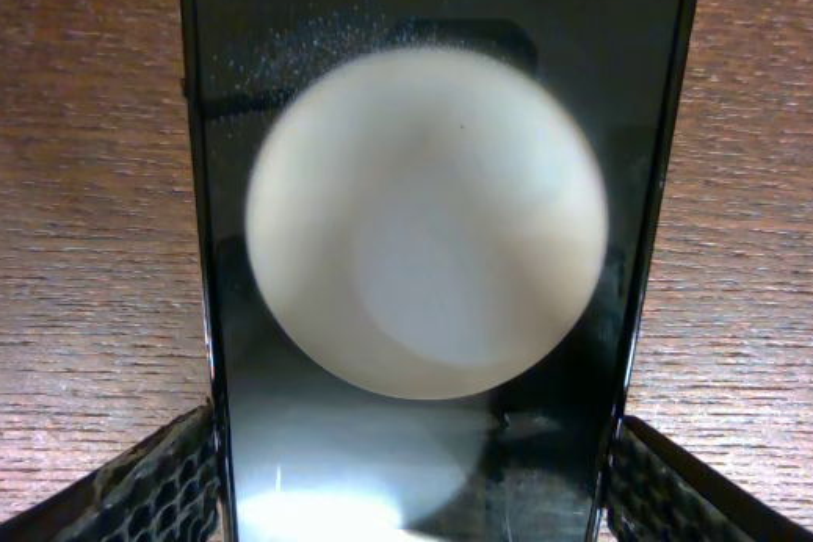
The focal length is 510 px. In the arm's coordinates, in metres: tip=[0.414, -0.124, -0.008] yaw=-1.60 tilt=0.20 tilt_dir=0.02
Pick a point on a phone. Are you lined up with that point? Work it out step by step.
Phone: at (351, 462)
Going straight down, the gripper lands at: (418, 441)
Gap right in the picture ~ -0.012 m
Gap up in the picture ~ -0.001 m
Picture right, in the arm's axes = (cos(yaw), sin(yaw)) = (cos(-1.60), sin(-1.60)) = (-0.029, -1.000)
Picture up, in the arm's axes = (-sin(yaw), cos(yaw)) = (1.000, -0.029)
Move = gap right * picture right + gap up * picture up = -0.012 * (-0.029, -1.000) + (-0.001) * (1.000, -0.029) = (-0.001, 0.012) m
New position = tip + move = (0.414, -0.124) + (-0.001, 0.012) = (0.413, -0.112) m
Length of the move = sqrt((-0.001)**2 + 0.012**2) = 0.012 m
Lined up (within 0.02 m)? 0.012 < 0.02, so yes
